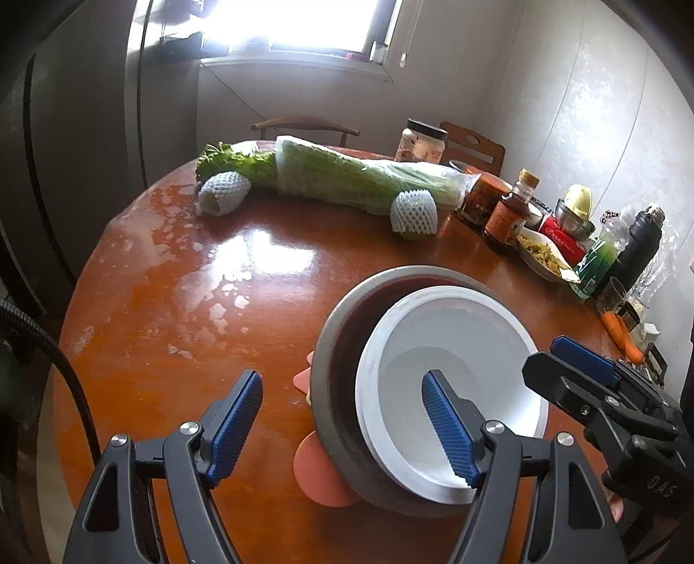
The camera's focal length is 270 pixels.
Prompt: Given the surface at [391, 458] and the surface at [271, 175], return the one closer to the camera.
Response: The surface at [391, 458].

Prompt: What is the depth value of the surface at [355, 267], in cm? A rough figure will do. Don't use digits.
Response: Twenty-nine centimetres.

Prompt: Estimate the depth separation of the surface at [227, 137] relative to the surface at [274, 519]. Report lengths in cm. A rough figure will do. Don't use digits.
Response: Ninety centimetres.

Prompt: what depth is the surface at [374, 472] at
Report lengths in cm. A rough figure will do. Don't use digits.
Response: Ten centimetres.

Prompt: Estimate, in the real 3D scene, the distance from the surface at [227, 137] to the surface at [548, 162]. Report lengths in cm. A rough figure will do. Don't use digits.
Response: One hundred fifty-two centimetres.

Prompt: please estimate depth for the surface at [548, 162]
Report lengths in cm. A rough figure will do. Don't use digits.
Response: Eighty-two centimetres.

Prompt: distance the surface at [355, 267] and the surface at [274, 519]
Report lengths in cm. A rough figure will do. Don't use digits.
Response: Twenty-four centimetres.

